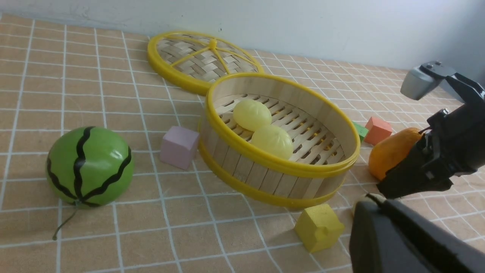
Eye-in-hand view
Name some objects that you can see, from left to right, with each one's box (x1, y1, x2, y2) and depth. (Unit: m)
- green toy watermelon: [46, 127, 134, 208]; 0.293 m
- bamboo steamer lid: [148, 31, 263, 96]; 0.591 m
- pink block: [160, 126, 199, 170]; 0.396 m
- bamboo steamer basket: [199, 73, 360, 208]; 0.503 m
- beige round toy: [233, 99, 272, 132]; 0.455 m
- beige round toy: [251, 125, 293, 160]; 0.415 m
- yellow block: [294, 204, 344, 253]; 0.358 m
- green block: [352, 122, 369, 143]; 0.558 m
- red block: [363, 117, 392, 145]; 0.583 m

